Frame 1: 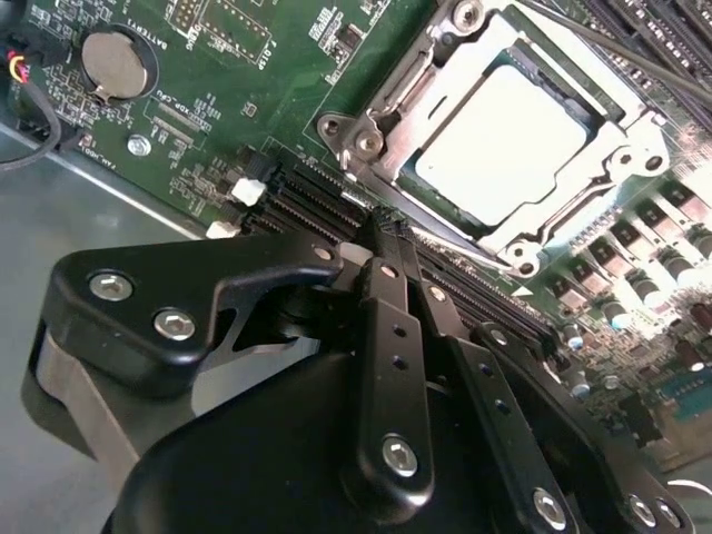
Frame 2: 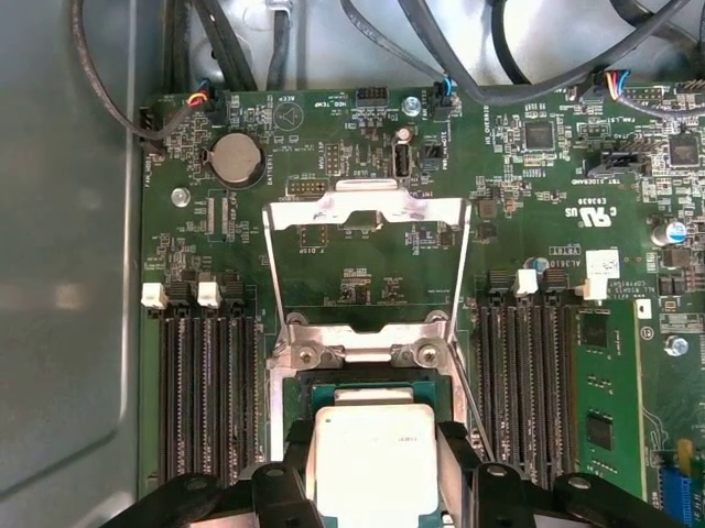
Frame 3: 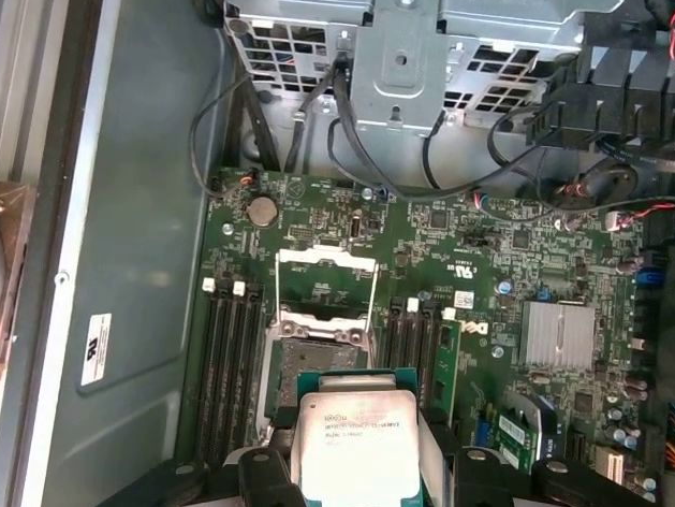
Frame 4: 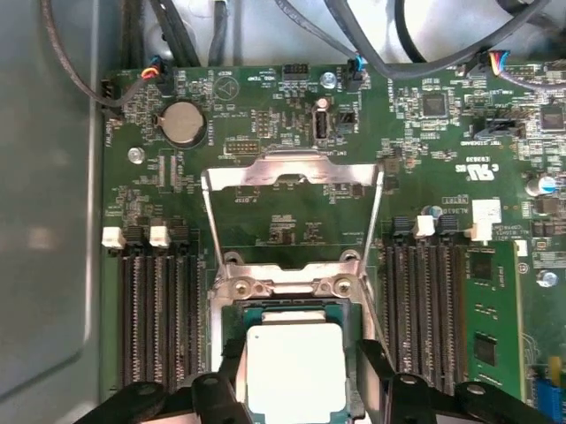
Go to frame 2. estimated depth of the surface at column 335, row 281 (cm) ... 17.4
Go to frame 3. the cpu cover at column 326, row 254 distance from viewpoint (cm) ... 29.5
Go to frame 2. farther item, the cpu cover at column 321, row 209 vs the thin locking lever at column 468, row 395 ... thin locking lever
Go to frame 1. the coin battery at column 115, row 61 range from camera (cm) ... 13.5
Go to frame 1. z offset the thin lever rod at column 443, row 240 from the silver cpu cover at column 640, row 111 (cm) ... 3.3
